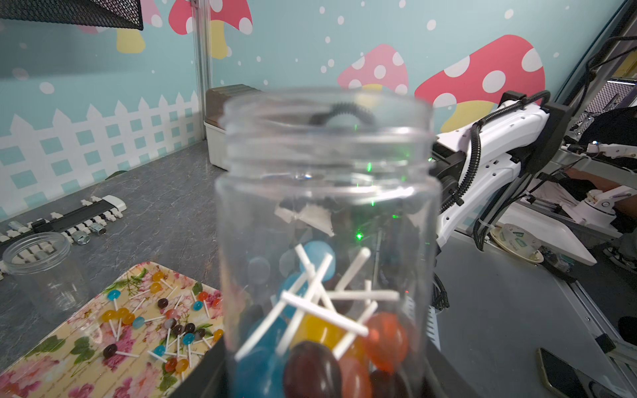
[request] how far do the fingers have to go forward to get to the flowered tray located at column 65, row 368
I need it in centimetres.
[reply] Around 9.2 cm
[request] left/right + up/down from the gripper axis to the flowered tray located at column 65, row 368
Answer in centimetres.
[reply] Left by 31.6 cm; down by 21.7 cm
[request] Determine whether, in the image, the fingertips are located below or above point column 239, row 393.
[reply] Above
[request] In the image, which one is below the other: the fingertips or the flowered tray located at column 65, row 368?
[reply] The flowered tray located at column 65, row 368
